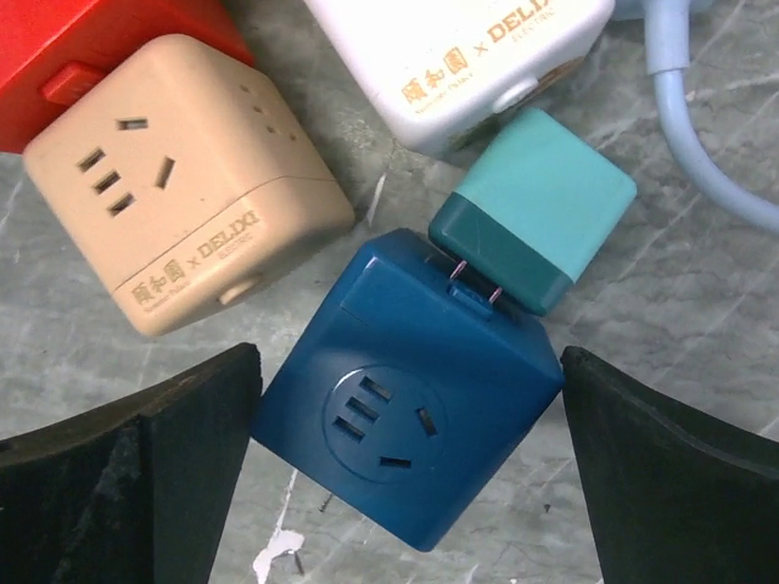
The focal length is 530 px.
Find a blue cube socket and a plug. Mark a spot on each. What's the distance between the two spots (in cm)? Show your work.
Blue cube socket: pixel (418, 382), depth ≈ 12.5 cm
Plug: pixel (178, 170), depth ≈ 12.3 cm
Gap across the image ≈ 7.5 cm
Depth gap = 12.5 - 12.3 = 0.2 cm
Straight-line distance = sqrt(gap across the image^2 + depth gap^2) = sqrt(7.5^2 + 0.2^2) = 7.5 cm
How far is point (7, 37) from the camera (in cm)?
11.2
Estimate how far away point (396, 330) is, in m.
0.12
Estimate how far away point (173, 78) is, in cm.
12.1
